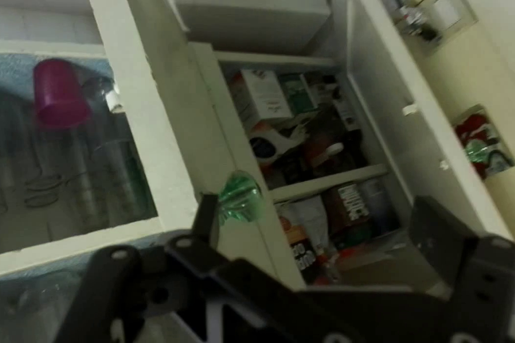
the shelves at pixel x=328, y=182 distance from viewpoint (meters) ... 0.764
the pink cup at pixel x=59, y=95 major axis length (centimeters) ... 10.6
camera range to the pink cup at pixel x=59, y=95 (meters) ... 0.515
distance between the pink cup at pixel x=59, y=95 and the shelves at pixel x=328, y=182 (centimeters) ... 52.6
